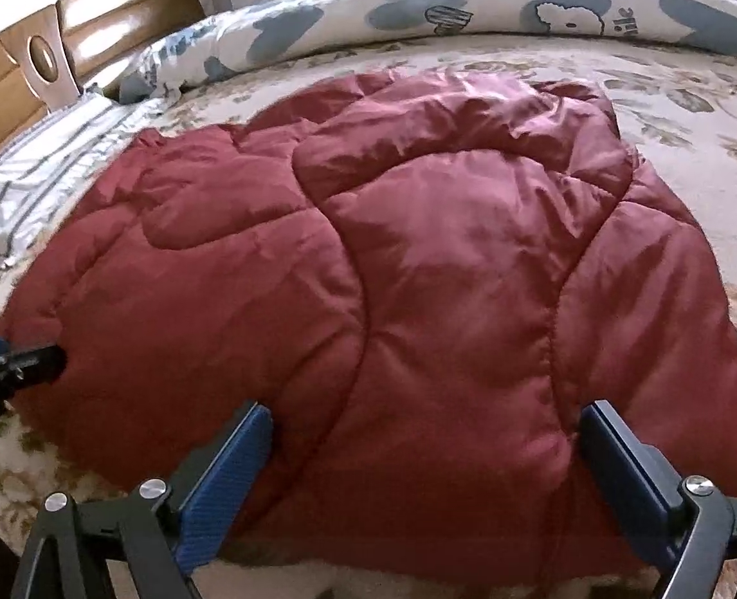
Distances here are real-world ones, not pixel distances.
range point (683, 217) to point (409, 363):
13.5 cm.
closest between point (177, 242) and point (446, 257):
Point (446, 257).
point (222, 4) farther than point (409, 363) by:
127.3 cm.
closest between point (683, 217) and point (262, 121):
Point (683, 217).
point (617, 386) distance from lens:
9.8 cm.
